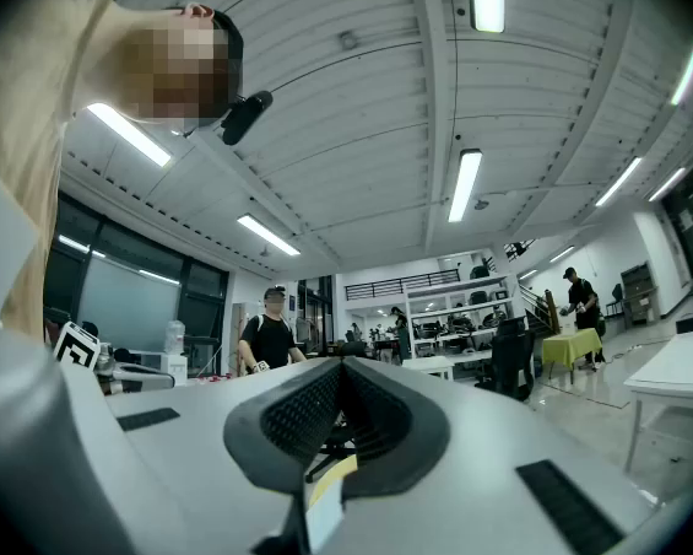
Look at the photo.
Point (470, 329) is at a depth of 2.44 m.
Looking through the camera, point (259, 183) is about 1.78 m away.
The camera sees point (190, 233) at a depth of 2.48 m.
From the viewpoint of this photo, point (498, 141) is 1.29 m away.
The camera sees point (386, 98) at a depth of 1.08 m.
